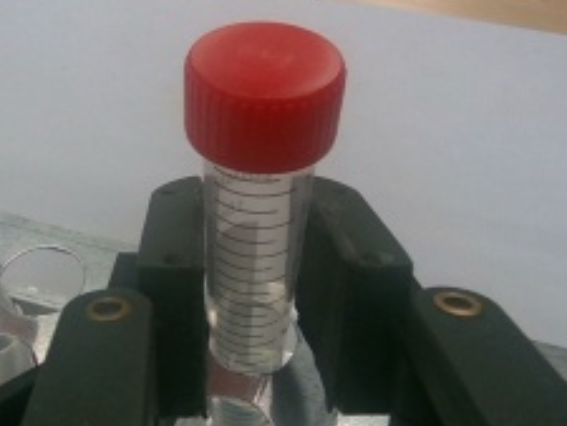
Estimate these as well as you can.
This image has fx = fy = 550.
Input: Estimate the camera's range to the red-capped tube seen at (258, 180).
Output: 7.3 cm
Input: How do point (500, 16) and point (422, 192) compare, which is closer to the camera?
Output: Point (422, 192)
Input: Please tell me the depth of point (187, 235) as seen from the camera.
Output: 8.3 cm
